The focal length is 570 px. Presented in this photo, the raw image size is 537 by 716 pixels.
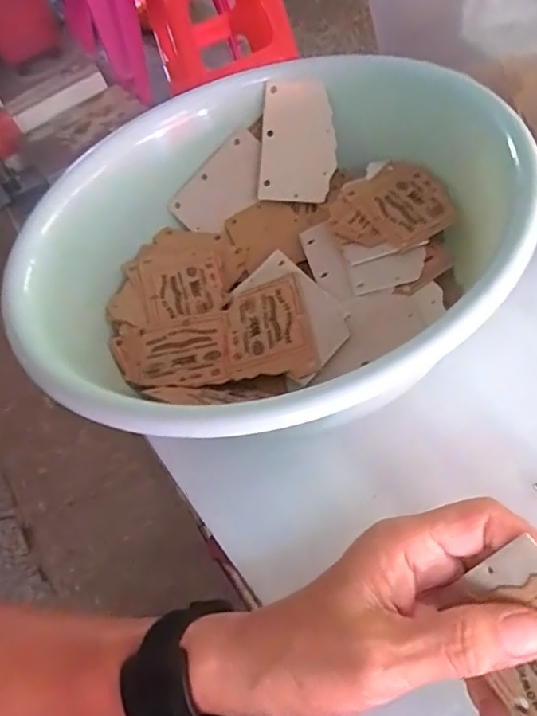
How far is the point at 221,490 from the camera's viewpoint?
1.054 feet

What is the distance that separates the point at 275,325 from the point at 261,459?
84mm

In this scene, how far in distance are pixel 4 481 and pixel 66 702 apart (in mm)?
1175

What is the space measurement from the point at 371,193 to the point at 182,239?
14.8 centimetres

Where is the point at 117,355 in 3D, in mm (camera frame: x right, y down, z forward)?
(-95, -2, 372)

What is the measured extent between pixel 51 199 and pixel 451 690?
0.37m

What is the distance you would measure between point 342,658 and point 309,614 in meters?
0.03

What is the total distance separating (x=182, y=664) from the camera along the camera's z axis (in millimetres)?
250

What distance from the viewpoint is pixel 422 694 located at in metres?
0.25

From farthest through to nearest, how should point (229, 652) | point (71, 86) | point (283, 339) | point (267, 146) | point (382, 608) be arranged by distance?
point (71, 86), point (267, 146), point (283, 339), point (229, 652), point (382, 608)

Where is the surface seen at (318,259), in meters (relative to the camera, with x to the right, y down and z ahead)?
(0.036, -0.067, 0.384)

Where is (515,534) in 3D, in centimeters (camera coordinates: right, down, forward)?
(9.5, 6.8, 21.1)

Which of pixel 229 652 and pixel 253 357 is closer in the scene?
pixel 229 652

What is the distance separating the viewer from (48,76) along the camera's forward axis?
1.97 meters

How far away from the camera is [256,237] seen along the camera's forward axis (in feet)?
1.39

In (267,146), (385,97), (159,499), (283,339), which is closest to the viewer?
(283,339)

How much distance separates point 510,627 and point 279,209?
321 millimetres

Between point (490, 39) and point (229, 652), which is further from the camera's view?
point (490, 39)

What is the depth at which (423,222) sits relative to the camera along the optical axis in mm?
356

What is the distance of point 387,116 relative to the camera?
392mm

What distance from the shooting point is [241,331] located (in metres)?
0.36

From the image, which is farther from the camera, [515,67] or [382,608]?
[515,67]

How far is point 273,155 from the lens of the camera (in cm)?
42.8
